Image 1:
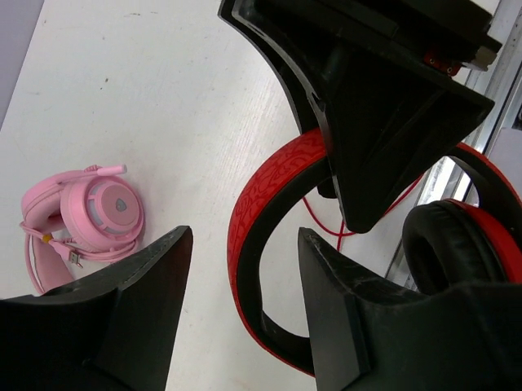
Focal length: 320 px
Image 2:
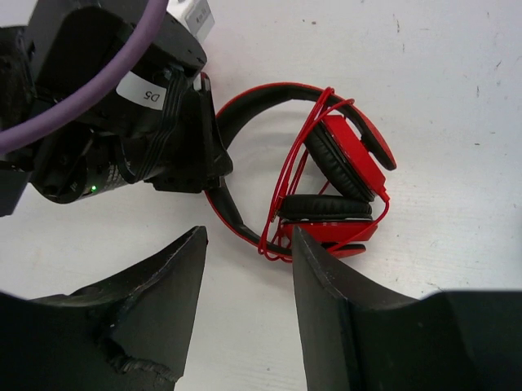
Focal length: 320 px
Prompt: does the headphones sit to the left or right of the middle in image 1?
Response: left

